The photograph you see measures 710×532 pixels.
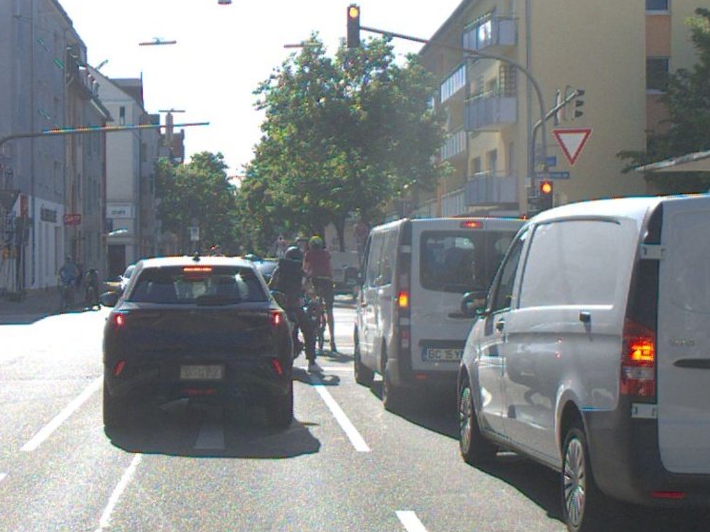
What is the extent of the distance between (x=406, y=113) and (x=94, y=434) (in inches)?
1994

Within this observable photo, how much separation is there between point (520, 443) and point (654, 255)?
122 inches

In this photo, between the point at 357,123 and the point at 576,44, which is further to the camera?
the point at 357,123

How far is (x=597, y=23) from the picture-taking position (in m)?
57.1

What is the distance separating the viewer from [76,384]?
18.9 m

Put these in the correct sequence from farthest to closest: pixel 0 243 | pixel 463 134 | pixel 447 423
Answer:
1. pixel 463 134
2. pixel 0 243
3. pixel 447 423

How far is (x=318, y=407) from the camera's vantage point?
15944mm

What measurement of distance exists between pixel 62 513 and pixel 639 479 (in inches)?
137

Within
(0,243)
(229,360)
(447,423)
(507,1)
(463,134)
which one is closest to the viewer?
(229,360)

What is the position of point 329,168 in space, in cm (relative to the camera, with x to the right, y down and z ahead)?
(-120, -419, 6991)

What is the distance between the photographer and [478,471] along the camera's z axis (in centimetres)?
1153

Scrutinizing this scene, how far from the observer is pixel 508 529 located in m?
9.04

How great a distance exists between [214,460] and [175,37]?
4557 centimetres

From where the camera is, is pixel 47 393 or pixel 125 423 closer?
pixel 125 423

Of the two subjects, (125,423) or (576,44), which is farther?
(576,44)

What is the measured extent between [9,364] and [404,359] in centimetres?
885

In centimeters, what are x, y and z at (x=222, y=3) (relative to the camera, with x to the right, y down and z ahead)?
(-374, -707, 4321)

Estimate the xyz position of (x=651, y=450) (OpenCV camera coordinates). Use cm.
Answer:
(147, 88, 785)

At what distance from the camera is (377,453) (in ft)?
40.5

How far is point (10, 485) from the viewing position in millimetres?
10380

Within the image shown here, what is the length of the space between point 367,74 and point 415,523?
187 feet

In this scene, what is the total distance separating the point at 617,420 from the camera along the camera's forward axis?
8.13 m

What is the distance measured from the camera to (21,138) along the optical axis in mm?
57474
